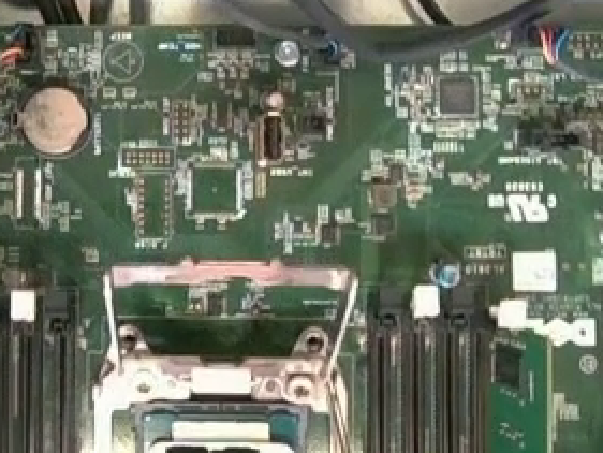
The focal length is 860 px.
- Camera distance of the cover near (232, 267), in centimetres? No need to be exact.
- 26 cm
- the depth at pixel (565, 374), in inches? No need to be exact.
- 11 in
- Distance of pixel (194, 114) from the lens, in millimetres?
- 257 mm
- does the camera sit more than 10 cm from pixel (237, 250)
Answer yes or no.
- yes
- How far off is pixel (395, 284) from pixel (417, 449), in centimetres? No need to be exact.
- 5 cm
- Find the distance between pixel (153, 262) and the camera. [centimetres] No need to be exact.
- 26 cm
